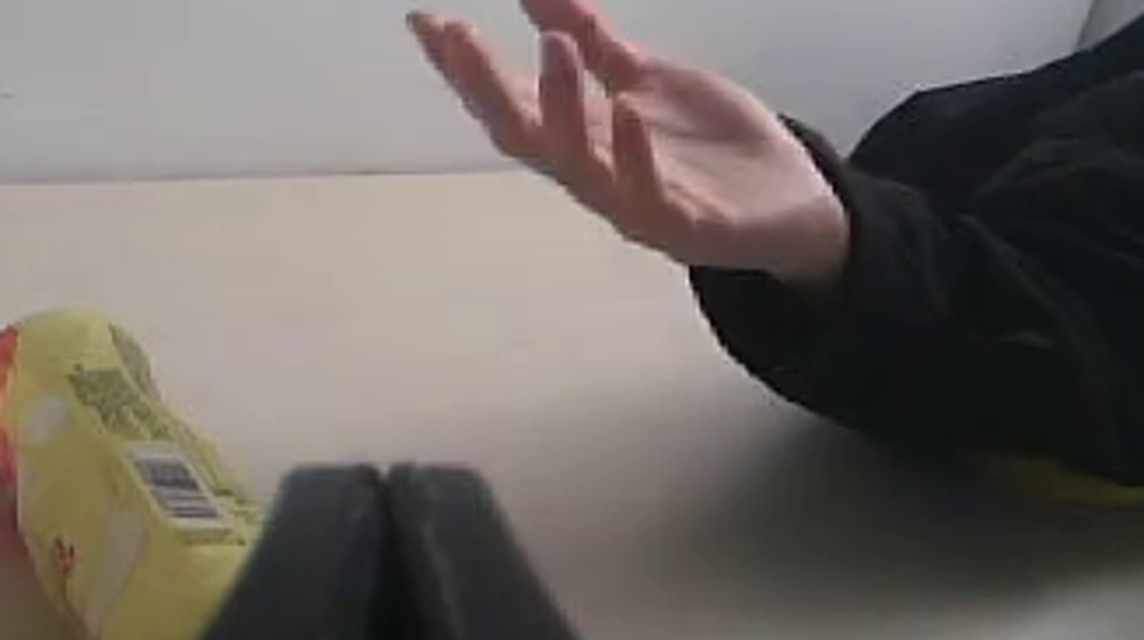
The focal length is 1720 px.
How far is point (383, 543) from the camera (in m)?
0.102
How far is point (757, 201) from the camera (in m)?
0.584
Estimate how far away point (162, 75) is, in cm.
85.6
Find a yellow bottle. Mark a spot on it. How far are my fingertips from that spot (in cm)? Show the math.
Where the fingertips would meet: at (405, 590), depth ~ 12.0 cm
Yellow bottle: at (134, 522), depth ~ 47.3 cm
Forward = object depth - fingertip depth = 47.3 - 12.0 = 35.3 cm
Right of the fingertips ~ -6.9 cm
Down from the fingertips ~ 7.6 cm
Total distance = sqrt(forward**2 + right**2 + down**2) = sqrt(35.3**2 + (-6.9)**2 + 7.6**2) = 36.8 cm
